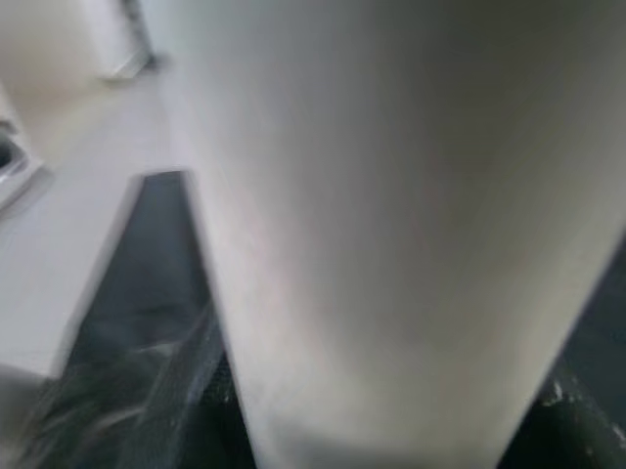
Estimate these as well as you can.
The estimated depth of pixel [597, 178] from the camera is 1.7 inches.
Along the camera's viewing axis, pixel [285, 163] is 1.8 inches out.
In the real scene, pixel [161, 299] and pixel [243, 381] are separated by 7.5 inches, point to point.
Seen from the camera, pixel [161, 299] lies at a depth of 9.3 inches.
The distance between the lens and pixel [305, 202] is 1.8 inches.
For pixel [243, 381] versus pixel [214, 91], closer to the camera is pixel [214, 91].
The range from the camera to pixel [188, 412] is 2.3 inches.
